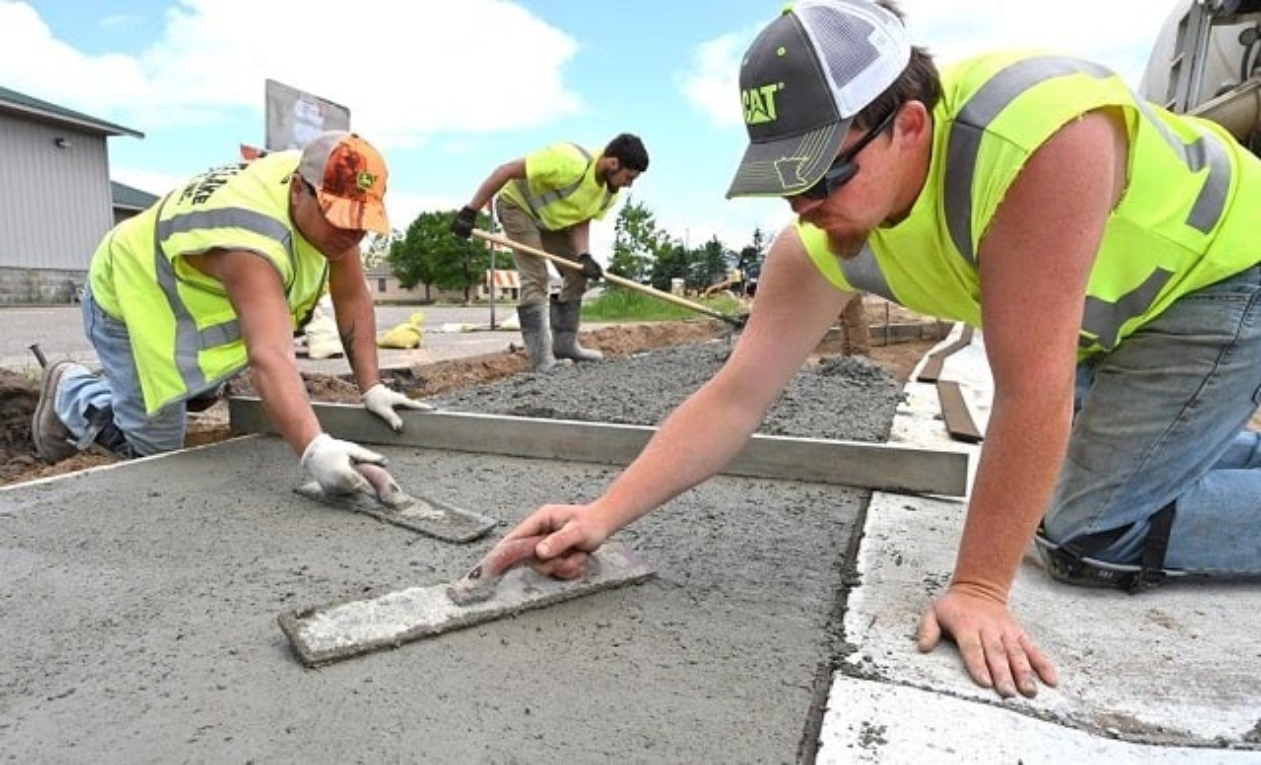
Out of point [268, 330] and the work boot near [50, 420], the one further from the camera is the work boot near [50, 420].
By my estimate, the black sunglasses near [846, 164] are 112 centimeters from the camera.
Looking through the camera, the white work glove near [337, 464] is about 173 centimeters away.
